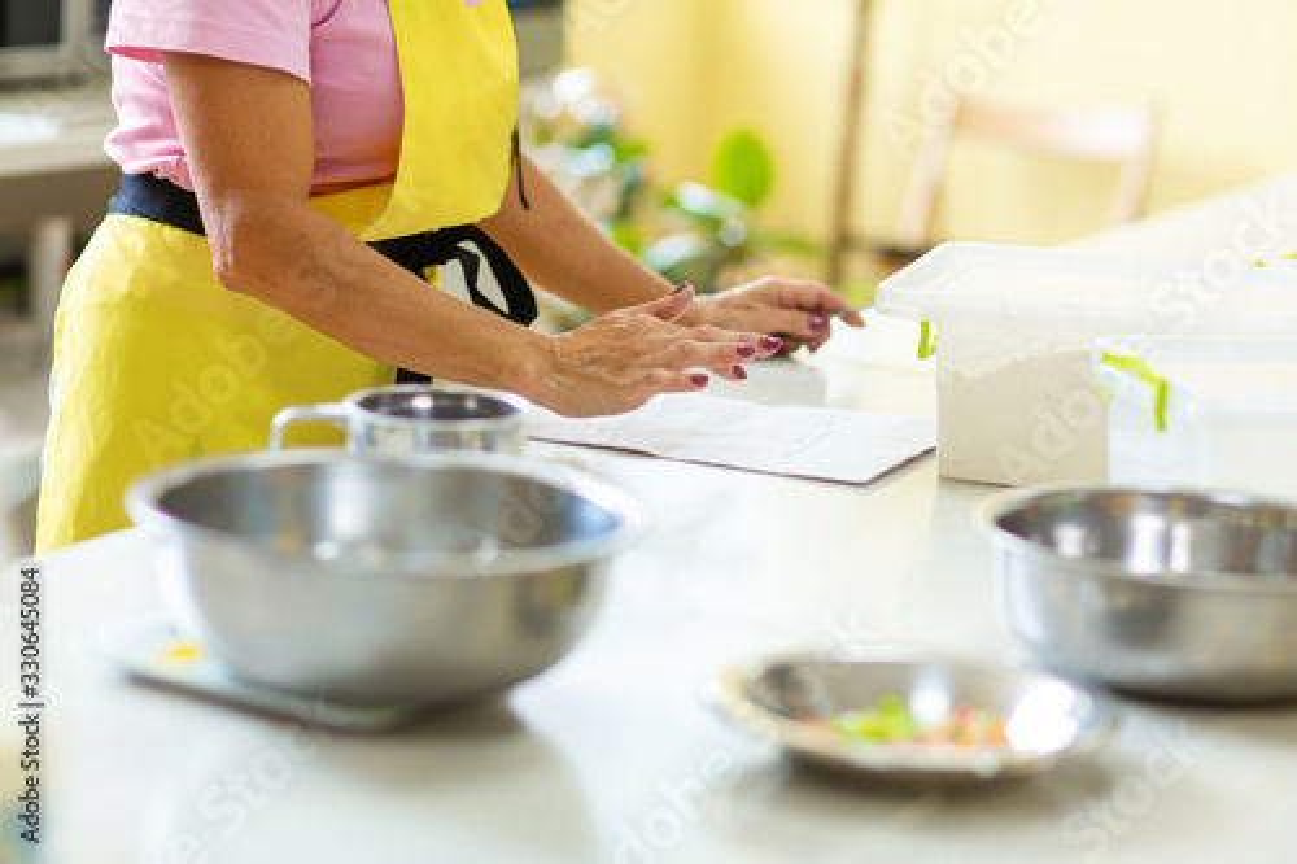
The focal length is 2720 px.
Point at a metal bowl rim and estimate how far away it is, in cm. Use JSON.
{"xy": [400, 559], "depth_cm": 144.8}
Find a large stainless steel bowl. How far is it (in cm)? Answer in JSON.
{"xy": [382, 569], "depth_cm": 130.8}
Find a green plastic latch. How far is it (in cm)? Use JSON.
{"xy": [1147, 380], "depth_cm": 157.3}
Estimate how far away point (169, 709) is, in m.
1.38
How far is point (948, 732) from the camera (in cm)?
133.4
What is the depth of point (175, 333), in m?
1.94
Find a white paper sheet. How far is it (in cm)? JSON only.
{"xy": [750, 437], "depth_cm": 192.8}
